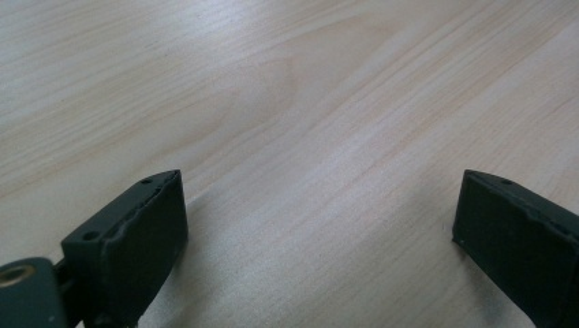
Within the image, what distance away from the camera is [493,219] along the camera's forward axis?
0.07 m

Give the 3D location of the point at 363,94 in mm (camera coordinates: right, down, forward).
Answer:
(32, -30, 129)

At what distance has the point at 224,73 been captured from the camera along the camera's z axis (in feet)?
0.44

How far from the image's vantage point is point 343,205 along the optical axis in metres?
0.11

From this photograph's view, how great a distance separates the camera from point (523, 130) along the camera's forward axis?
0.12 meters

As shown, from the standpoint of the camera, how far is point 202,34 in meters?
0.15

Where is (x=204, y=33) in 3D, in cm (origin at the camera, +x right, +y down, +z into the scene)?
(-4.3, -6.5, 14.7)

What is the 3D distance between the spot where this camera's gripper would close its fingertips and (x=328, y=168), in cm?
0.8

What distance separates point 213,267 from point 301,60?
3.80 inches

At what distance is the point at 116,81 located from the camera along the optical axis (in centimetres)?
13.3

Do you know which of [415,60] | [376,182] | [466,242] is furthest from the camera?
[415,60]

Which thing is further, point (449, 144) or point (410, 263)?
point (449, 144)

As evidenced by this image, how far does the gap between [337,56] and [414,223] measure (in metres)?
0.08

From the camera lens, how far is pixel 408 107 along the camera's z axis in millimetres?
125

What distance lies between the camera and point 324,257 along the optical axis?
0.10 metres

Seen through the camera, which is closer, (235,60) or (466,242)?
(466,242)

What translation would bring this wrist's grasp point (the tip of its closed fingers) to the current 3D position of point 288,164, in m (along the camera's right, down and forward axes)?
(-0.010, -0.007, 0.000)

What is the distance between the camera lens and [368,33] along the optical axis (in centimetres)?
14.6

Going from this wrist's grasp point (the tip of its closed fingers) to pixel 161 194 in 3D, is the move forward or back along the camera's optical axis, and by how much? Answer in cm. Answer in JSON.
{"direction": "back", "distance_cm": 3.9}

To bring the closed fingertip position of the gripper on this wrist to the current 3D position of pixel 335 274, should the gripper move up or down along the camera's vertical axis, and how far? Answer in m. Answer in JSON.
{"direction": "down", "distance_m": 0.028}

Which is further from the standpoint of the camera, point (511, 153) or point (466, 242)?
point (511, 153)

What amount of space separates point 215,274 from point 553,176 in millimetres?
128

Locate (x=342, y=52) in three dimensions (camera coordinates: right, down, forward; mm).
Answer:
(25, -53, 140)

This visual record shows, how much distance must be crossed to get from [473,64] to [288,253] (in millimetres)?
120

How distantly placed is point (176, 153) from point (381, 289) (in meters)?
0.09

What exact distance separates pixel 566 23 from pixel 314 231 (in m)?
0.17

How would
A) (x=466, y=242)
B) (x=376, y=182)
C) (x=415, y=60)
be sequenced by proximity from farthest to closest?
1. (x=415, y=60)
2. (x=376, y=182)
3. (x=466, y=242)
